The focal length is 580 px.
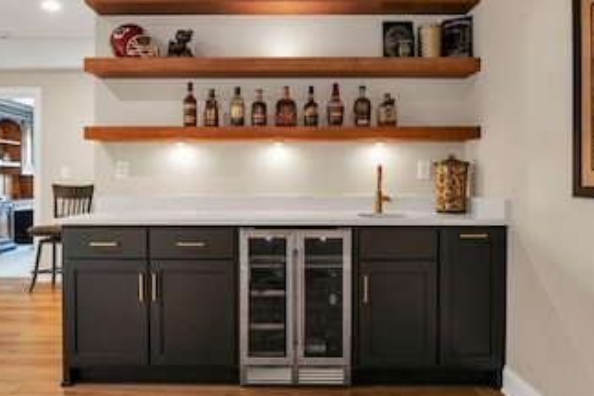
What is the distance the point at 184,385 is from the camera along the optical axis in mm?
3120

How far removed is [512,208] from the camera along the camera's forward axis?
3016mm

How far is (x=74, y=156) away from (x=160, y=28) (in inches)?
118

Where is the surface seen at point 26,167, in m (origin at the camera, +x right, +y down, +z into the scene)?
(-4.82, -0.54, 10.24)

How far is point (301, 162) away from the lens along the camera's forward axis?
373cm

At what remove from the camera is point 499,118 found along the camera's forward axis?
3.14 meters

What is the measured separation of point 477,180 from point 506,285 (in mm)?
699

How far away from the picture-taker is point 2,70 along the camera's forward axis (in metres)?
6.00

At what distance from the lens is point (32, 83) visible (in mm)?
6094

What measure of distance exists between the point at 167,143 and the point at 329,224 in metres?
1.27

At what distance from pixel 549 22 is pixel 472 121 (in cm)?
108

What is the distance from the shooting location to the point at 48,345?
387 centimetres

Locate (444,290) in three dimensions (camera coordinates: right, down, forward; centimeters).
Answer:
(78, 49, 311)

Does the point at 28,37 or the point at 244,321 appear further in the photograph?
the point at 28,37

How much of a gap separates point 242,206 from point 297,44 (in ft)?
3.55

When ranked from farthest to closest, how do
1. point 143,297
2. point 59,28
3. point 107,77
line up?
point 59,28 > point 107,77 > point 143,297

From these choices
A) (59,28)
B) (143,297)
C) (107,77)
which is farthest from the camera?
(59,28)

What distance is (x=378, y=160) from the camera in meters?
3.72

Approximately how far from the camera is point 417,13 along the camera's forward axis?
11.9 feet

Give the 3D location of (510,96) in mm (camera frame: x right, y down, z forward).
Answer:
(1087, -520, 2976)

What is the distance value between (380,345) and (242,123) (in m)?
1.54

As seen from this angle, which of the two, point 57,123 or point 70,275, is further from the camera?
point 57,123

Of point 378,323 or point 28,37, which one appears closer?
point 378,323
